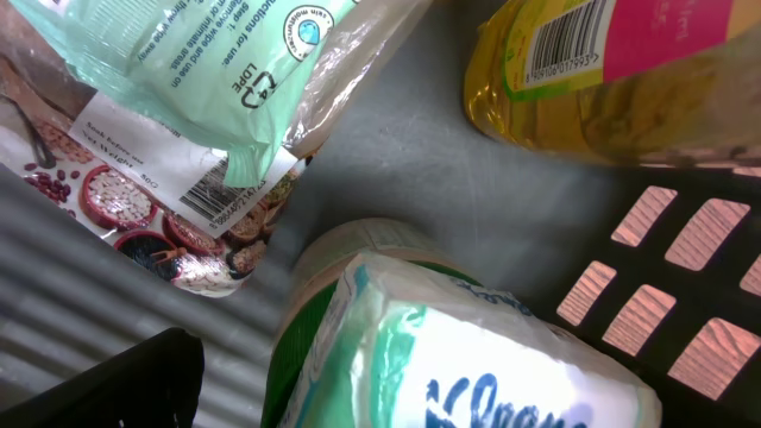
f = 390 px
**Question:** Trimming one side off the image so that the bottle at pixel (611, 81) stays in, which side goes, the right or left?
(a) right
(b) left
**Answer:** b

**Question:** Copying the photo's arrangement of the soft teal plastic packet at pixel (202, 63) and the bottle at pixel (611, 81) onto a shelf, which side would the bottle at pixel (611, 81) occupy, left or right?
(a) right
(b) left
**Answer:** a

